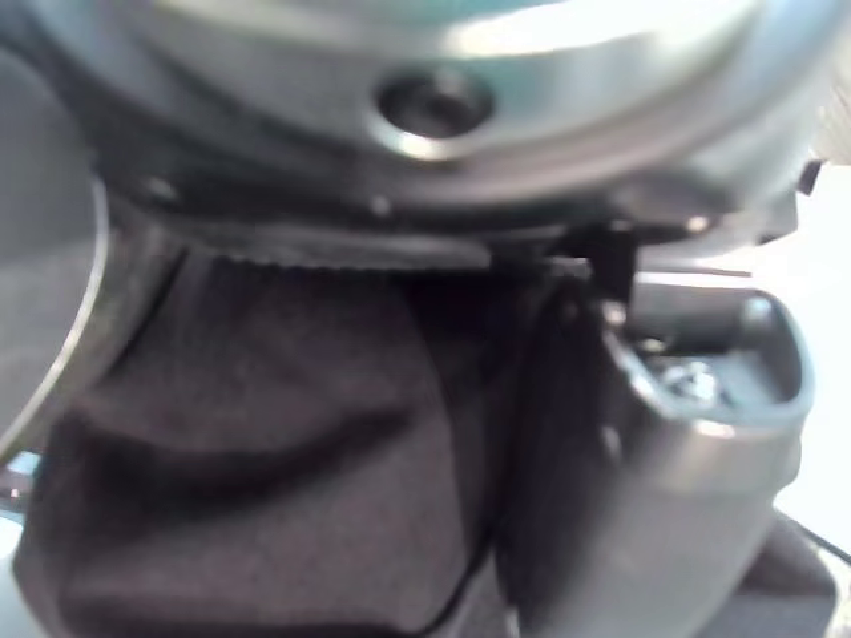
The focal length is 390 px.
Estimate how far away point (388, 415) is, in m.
0.081
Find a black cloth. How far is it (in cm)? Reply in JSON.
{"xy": [317, 519], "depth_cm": 7.5}
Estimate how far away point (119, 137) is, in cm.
4.6
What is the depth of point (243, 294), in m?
0.088
